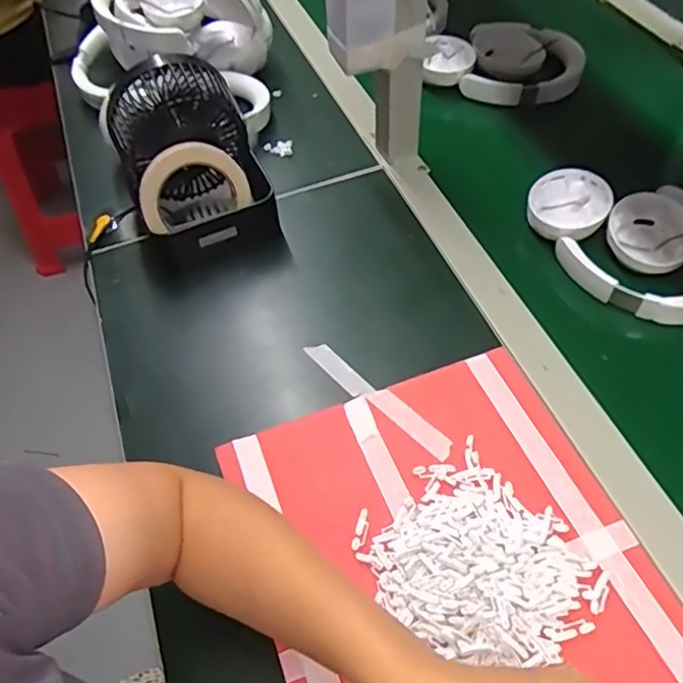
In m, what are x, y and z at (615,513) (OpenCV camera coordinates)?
(0.201, 0.127, 0.456)

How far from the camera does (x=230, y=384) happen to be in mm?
554

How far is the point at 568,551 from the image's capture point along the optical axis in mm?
436

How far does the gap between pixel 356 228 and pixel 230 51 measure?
306 millimetres

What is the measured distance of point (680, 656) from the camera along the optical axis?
397 millimetres

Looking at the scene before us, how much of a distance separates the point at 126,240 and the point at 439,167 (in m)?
0.420

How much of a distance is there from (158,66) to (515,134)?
1.509 feet

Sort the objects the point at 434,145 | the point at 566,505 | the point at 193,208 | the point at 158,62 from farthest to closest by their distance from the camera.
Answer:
the point at 434,145
the point at 193,208
the point at 158,62
the point at 566,505

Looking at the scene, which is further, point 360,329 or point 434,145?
point 434,145

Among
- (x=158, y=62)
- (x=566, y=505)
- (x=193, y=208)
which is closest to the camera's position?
(x=566, y=505)

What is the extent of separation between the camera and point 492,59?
2.765 ft

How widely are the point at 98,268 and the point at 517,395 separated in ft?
1.450

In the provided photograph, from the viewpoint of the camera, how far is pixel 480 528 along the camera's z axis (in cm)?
43.7

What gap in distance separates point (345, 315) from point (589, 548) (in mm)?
301

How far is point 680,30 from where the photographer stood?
85.1cm

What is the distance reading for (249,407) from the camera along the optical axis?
0.530 m

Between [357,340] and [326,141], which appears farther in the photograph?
[326,141]

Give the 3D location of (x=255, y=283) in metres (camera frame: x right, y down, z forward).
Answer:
(-0.090, -0.060, 0.647)

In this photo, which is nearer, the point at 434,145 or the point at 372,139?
the point at 372,139

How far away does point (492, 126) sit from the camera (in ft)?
2.685

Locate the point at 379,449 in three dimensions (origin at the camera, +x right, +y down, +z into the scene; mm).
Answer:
(30, 88, 499)

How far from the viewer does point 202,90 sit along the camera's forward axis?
608mm

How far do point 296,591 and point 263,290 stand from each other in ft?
1.202
